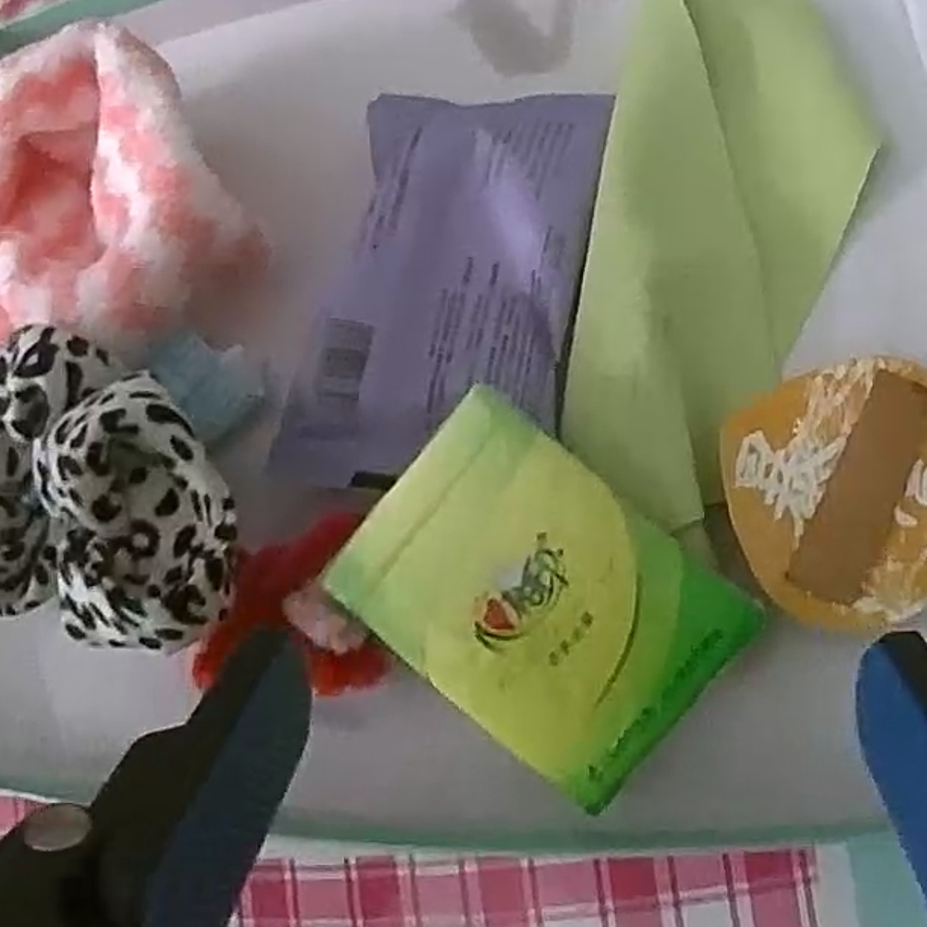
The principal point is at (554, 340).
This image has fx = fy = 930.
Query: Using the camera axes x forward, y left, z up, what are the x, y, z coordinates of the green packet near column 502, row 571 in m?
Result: [0.152, 0.012, -0.030]
